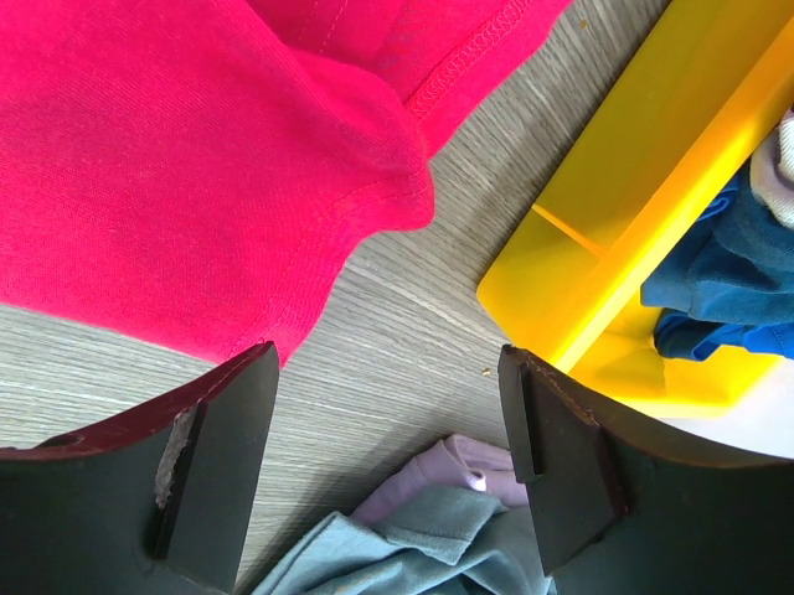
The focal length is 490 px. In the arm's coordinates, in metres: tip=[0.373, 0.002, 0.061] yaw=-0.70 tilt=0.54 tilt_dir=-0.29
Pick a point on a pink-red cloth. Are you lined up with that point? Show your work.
Pink-red cloth: at (205, 151)
Going straight down, the gripper lands at: (334, 279)
Error right in the image ≈ -0.034 m
Error up in the image ≈ 0.056 m
Image right, in the arm's axes = (cos(yaw), sin(yaw)) = (cos(-0.70), sin(-0.70)) = (0.765, -0.644)
Image up, in the arm's axes = (-sin(yaw), cos(yaw)) = (0.644, 0.765)
Move = error right × image right + error up × image up = -0.034 × (0.765, -0.644) + 0.056 × (0.644, 0.765) = (0.010, 0.065) m
Goal = tip + move = (0.373, 0.002) + (0.010, 0.065) = (0.383, 0.067) m
Distance to move = √(0.010² + 0.065²) = 0.066 m
Lined up (within 0.02 m)? 0.066 ≥ 0.02, so no
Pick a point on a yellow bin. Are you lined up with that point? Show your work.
Yellow bin: at (704, 89)
Going straight down, the gripper lands at: (334, 279)
Error right in the image ≈ 0.115 m
Error up in the image ≈ 0.064 m
Image right, in the arm's axes = (cos(yaw), sin(yaw)) = (cos(-0.70), sin(-0.70)) = (0.765, -0.644)
Image up, in the arm's axes = (-sin(yaw), cos(yaw)) = (0.644, 0.765)
Move = error right × image right + error up × image up = 0.115 × (0.765, -0.644) + 0.064 × (0.644, 0.765) = (0.129, -0.025) m
Goal = tip + move = (0.373, 0.002) + (0.129, -0.025) = (0.502, -0.023) m
Distance to move = √(0.129² + (-0.025)²) = 0.131 m
Lined up (within 0.02 m)? 0.131 ≥ 0.02, so no
